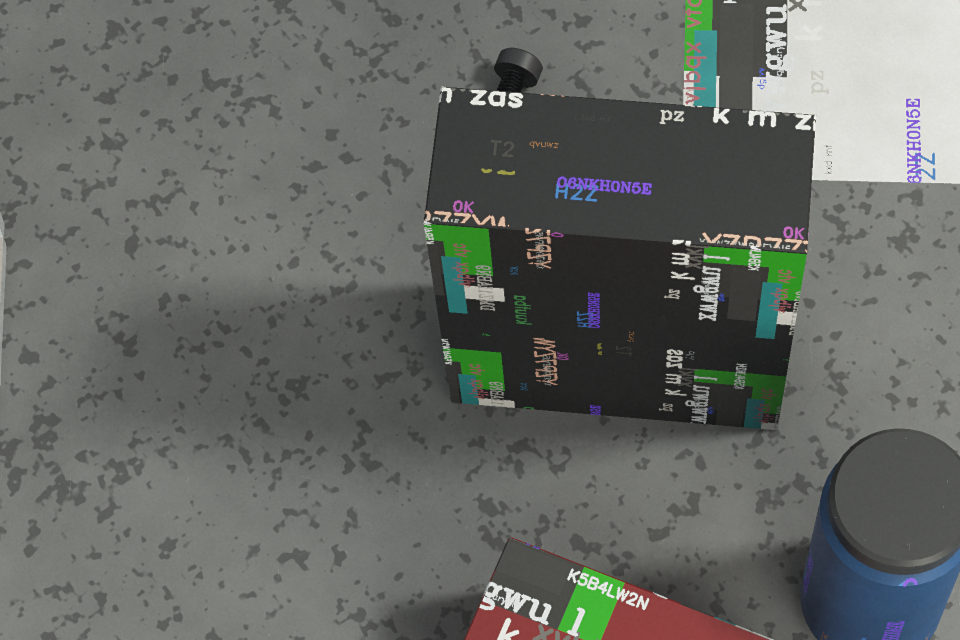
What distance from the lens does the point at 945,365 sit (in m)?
1.25

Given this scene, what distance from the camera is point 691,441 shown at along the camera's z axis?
4.062ft

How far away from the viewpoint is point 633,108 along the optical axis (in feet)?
3.54

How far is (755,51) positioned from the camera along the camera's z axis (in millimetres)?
1316

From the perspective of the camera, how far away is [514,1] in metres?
1.33

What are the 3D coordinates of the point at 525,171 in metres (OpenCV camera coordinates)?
(0.018, -0.060, 1.070)

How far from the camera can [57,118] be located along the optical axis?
1319 millimetres

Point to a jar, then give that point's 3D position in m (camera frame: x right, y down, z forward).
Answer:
[885, 540], at (0.163, 0.088, 1.061)

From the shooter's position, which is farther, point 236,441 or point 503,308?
point 236,441

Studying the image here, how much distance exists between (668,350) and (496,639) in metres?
0.15

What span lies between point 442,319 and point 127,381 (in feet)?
0.62

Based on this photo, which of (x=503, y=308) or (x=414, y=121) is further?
(x=414, y=121)

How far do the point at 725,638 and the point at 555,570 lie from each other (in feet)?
0.26

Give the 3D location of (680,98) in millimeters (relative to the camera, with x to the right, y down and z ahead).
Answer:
(99, -109, 1308)

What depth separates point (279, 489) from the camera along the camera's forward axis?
1238 millimetres

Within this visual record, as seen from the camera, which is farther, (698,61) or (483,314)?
(698,61)

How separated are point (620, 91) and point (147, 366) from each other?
26.9cm

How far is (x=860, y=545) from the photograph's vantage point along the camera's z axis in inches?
41.77
